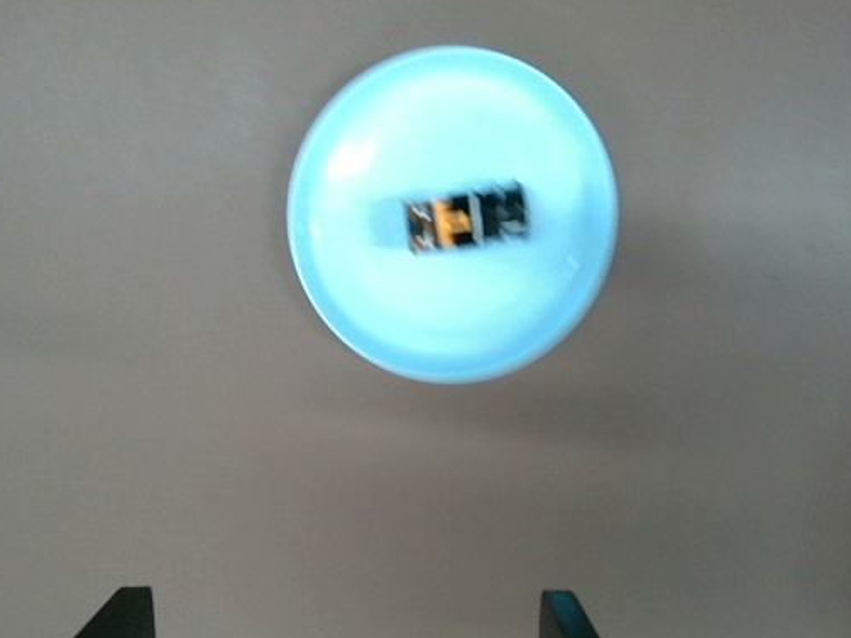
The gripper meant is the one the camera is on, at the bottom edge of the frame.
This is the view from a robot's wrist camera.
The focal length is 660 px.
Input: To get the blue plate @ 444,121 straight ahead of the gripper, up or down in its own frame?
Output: up
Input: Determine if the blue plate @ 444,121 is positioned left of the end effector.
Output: no
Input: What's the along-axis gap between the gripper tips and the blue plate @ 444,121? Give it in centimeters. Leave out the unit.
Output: 22.5
